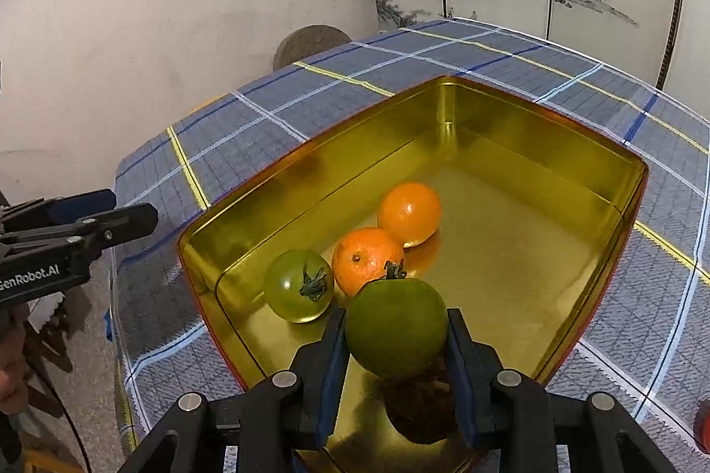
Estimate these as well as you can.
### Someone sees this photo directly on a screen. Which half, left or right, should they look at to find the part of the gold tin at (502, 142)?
right

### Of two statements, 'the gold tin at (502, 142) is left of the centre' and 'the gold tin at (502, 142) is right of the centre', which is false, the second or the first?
the first

